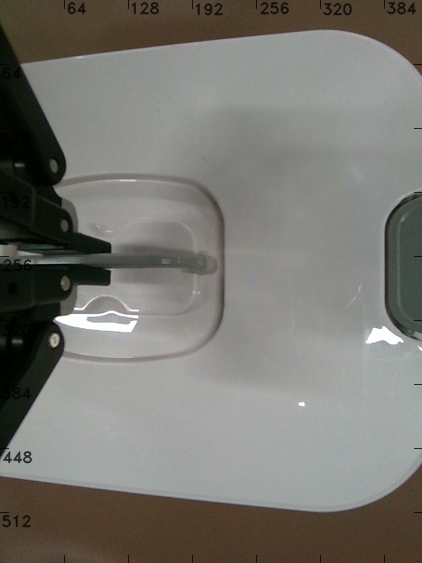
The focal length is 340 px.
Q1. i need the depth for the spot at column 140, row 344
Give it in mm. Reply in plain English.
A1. Approximately 178mm.

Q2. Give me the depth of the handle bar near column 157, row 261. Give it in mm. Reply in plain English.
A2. That's 165mm.

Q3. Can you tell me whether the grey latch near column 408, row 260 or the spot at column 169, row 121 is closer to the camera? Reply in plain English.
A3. The grey latch near column 408, row 260, by the look of it.

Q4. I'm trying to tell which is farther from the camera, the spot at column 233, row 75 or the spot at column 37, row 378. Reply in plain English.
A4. The spot at column 233, row 75 is the more distant one.

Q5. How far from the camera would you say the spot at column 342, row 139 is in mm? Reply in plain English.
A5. Close to 160mm.

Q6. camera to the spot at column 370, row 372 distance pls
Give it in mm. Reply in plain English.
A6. It's about 156mm away.

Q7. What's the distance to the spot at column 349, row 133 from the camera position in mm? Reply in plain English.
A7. Its depth is about 159mm.

